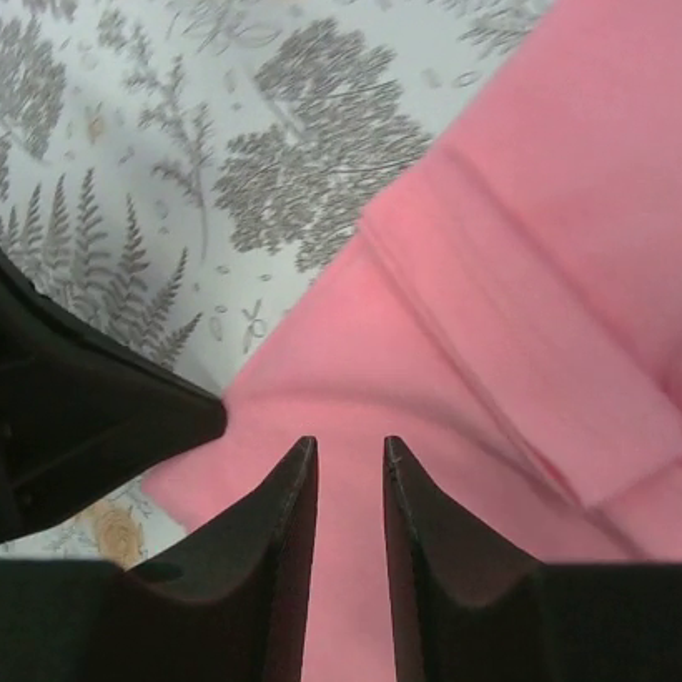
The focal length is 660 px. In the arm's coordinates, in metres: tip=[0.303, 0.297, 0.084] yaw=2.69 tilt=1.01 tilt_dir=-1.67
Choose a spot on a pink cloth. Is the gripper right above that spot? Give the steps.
Pink cloth: at (614, 296)
Going straight down, the gripper lands at: (453, 435)
Offset right in the picture ≈ 0.049 m
Offset up in the picture ≈ 0.041 m
Picture right, in the arm's axes = (cos(yaw), sin(yaw)) = (cos(2.69), sin(2.69)) = (-0.900, 0.436)
Picture up, in the arm's axes = (-sin(yaw), cos(yaw)) = (-0.436, -0.900)
Move = offset right × picture right + offset up × picture up = 0.049 × (-0.900, 0.436) + 0.041 × (-0.436, -0.900) = (-0.062, -0.016) m
Goal = tip + move = (0.303, 0.297) + (-0.062, -0.016) = (0.241, 0.281) m
Distance to move = √((-0.062)² + (-0.016)²) = 0.064 m
Lined up (within 0.02 m)? 0.064 ≥ 0.02, so no
